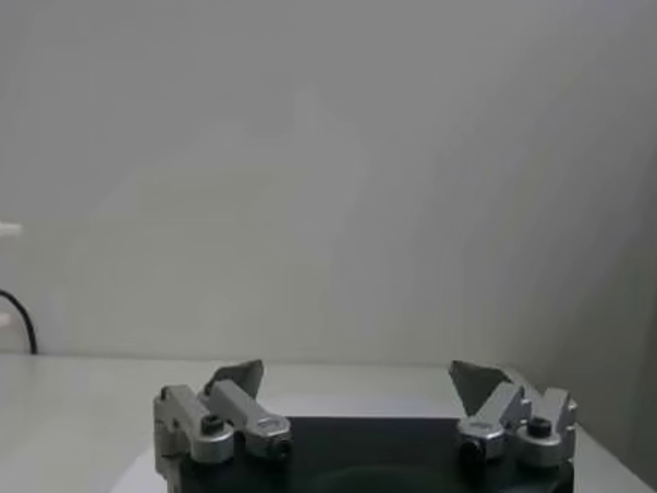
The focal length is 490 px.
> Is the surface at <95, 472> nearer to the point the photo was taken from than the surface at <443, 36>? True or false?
true
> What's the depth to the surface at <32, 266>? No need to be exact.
It's 25 inches away.
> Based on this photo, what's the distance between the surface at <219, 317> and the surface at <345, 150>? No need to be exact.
My estimate is 11 inches.
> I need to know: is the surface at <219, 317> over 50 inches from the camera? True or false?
false
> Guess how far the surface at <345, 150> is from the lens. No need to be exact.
It's 25 inches away.
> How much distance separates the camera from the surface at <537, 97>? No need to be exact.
About 25 inches from the camera.
